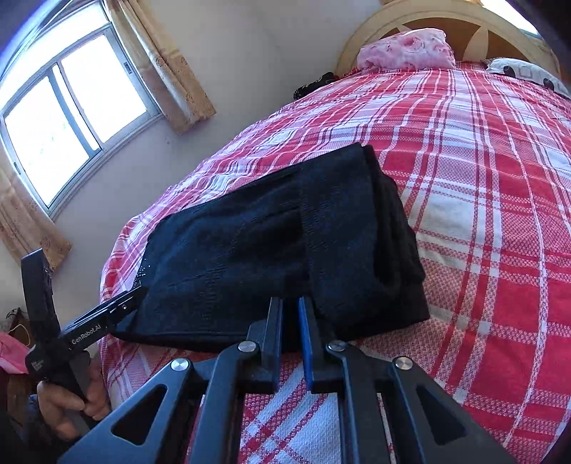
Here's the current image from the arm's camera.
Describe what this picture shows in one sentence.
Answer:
A black gripper reaches toward a folded dark garment lying on a bed with a red and white plaid cover, with windows and curtains in the background.
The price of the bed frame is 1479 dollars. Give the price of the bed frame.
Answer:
The bed frame costs 1479 dollars.
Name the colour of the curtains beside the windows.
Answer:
Beige or tan.
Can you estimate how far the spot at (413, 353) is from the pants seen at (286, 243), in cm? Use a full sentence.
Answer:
The distance from the pants seen at (286, 243) to the spot at (413, 353) is 10.1 centimeters.
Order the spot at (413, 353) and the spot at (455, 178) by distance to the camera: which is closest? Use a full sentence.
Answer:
Comparing how far the spot at (413, 353) and the spot at (455, 178) are from the camera, the nearer is the spot at (413, 353).
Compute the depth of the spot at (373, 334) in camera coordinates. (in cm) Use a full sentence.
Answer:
From where the picture was taken, the spot at (373, 334) is about 10.3 centimeters away.
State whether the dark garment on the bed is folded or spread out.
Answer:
The dark garment is folded.
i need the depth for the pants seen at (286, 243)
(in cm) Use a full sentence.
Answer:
Measured from the camera, the pants seen at (286, 243) is 14.3 centimeters away.
